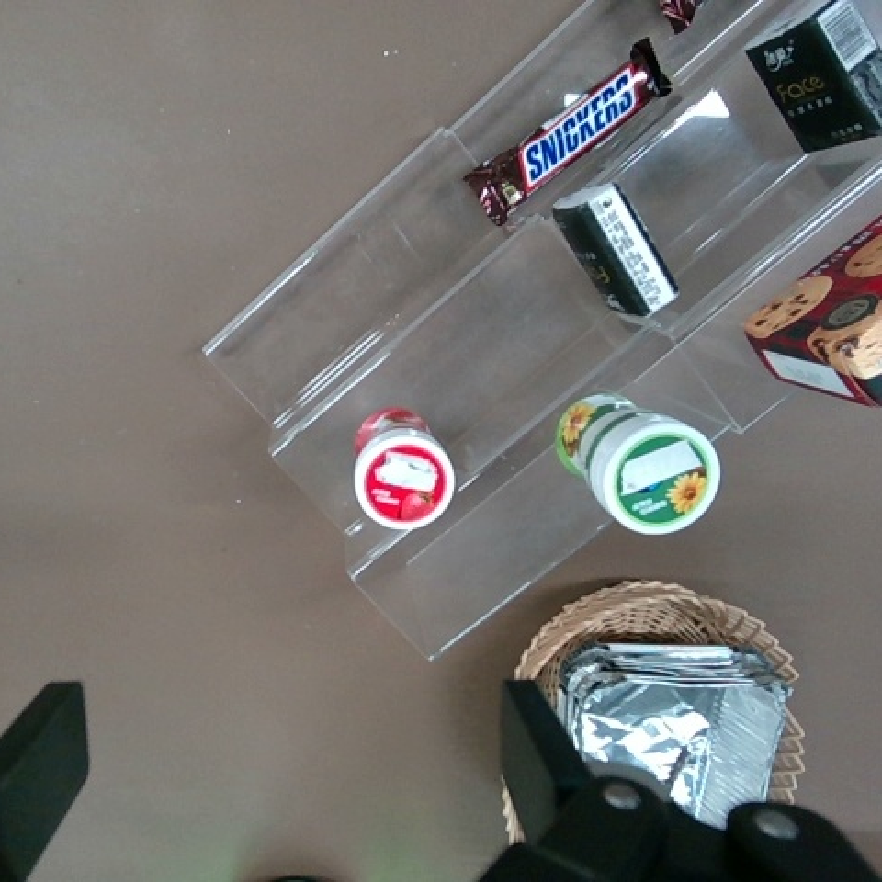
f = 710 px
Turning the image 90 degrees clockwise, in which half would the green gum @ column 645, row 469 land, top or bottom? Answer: Bottom
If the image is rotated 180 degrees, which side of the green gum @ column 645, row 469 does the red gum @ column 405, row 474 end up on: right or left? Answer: Right
